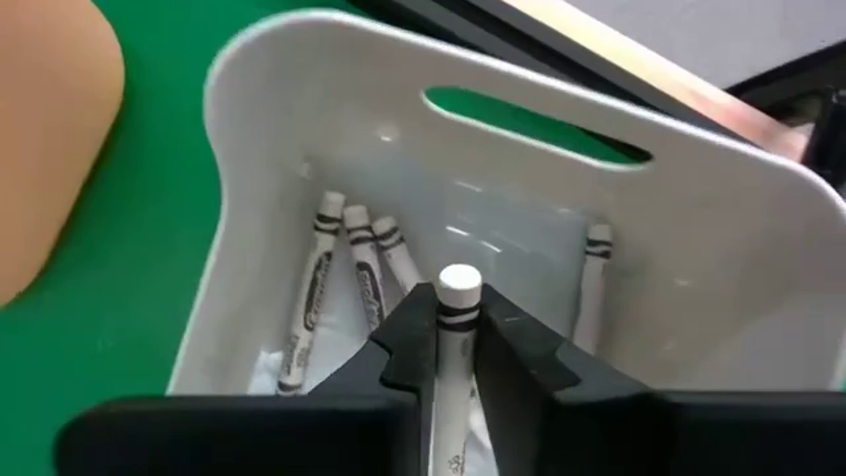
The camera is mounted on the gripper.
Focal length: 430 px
How far to the left or right of where the gripper is pointing is the white crayon at (x=454, y=329) (millimetres)? Reply in plain English.
Answer:
3mm left to line up with the white crayon at (x=454, y=329).
